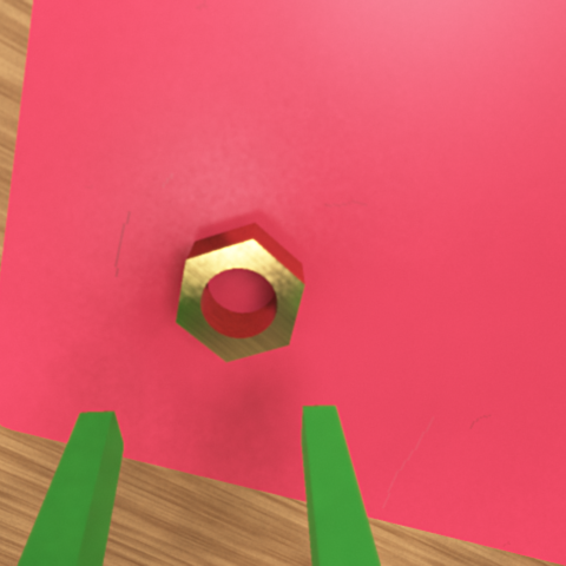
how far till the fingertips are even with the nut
approximately 0.027 m
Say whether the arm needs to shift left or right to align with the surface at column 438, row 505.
right
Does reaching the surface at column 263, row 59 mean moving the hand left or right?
right
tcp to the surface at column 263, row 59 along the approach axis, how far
approximately 0.051 m
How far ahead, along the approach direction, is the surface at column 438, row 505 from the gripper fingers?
approximately 0.013 m
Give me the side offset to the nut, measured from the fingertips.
0.003 m to the right
